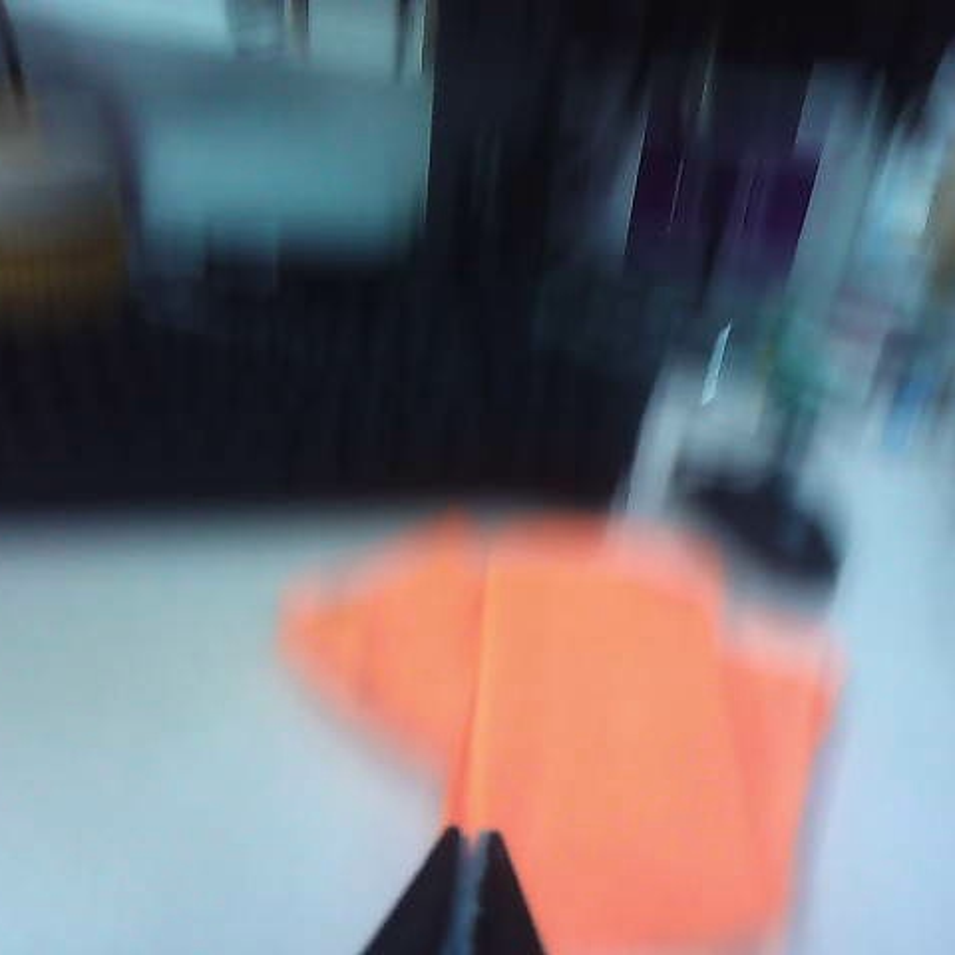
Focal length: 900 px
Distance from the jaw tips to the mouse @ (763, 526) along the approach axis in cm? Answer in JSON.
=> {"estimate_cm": 31.3}
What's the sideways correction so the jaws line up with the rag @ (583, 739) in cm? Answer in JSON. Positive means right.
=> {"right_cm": 1.6}
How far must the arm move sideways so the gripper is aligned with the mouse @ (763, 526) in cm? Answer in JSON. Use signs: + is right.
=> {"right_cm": 10.6}
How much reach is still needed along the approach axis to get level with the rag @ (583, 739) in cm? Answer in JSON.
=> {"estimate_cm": 17.3}
